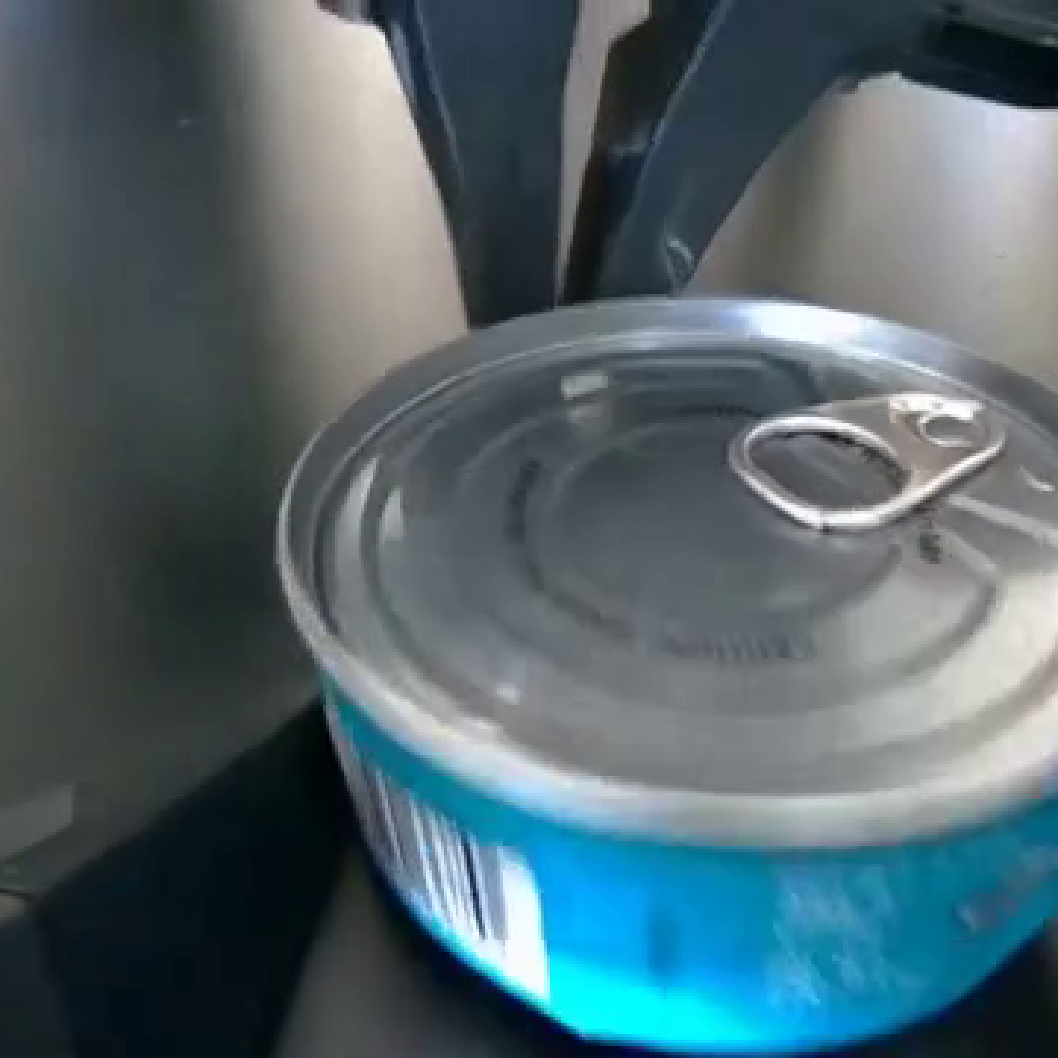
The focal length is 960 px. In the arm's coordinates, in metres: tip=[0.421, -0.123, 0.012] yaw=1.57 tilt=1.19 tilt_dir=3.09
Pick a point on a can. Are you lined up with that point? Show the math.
Can: pixel (742, 577)
Going straight down, the gripper lands at: (716, 703)
Gap right in the image: about -0.004 m
Gap up in the image: about -0.010 m (measured parallel to the ground, though from here the point appears above the landing spot)
Image right, in the arm's axes = (cos(yaw), sin(yaw)) = (cos(1.57), sin(1.57)) = (0.001, 1.000)
Image up, in the arm's axes = (-sin(yaw), cos(yaw)) = (-1.000, 0.001)
Move = gap right * image right + gap up * image up = -0.004 * (0.001, 1.000) + (-0.010) * (-1.000, 0.001) = (0.010, -0.004) m
New position = tip + move = (0.421, -0.123) + (0.010, -0.004) = (0.431, -0.127) m
Length of the move = sqrt(0.010^2 + (-0.004)^2) = 0.011 m
Lined up (within 0.02 m)? 0.011 < 0.02, so yes
